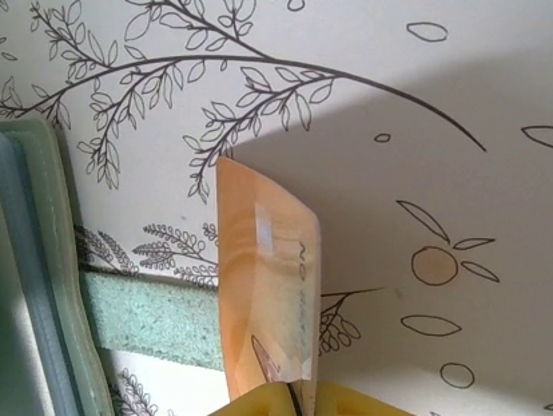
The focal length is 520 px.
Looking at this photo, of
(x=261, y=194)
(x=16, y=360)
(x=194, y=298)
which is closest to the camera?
(x=261, y=194)

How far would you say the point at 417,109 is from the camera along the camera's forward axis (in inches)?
3.57

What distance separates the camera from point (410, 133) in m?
0.09

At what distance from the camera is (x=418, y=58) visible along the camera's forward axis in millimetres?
88

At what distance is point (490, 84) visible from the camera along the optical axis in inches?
3.30

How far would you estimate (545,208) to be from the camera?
8.5 centimetres

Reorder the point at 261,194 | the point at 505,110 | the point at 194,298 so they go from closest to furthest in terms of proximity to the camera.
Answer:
the point at 505,110
the point at 261,194
the point at 194,298

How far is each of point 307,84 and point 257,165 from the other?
0.80 inches

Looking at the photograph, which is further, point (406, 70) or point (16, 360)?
point (16, 360)

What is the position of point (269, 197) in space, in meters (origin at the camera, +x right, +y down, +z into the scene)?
(-0.001, -0.002, 0.105)

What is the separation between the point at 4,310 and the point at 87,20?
3.28 inches

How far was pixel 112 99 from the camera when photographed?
12.4 centimetres

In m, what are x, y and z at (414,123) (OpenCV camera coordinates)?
(0.024, -0.015, 0.091)

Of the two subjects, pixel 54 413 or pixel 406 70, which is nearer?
pixel 406 70

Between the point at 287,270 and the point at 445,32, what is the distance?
0.05 m

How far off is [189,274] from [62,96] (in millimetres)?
55

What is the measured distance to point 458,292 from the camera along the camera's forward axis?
9.5 cm

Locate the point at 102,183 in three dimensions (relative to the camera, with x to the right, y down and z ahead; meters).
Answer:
(-0.044, -0.006, 0.133)

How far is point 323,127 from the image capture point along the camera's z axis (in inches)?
3.94

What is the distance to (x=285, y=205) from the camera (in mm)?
102

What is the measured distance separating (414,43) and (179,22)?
50 millimetres

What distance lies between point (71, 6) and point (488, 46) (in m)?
0.09

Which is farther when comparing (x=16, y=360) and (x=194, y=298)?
(x=16, y=360)
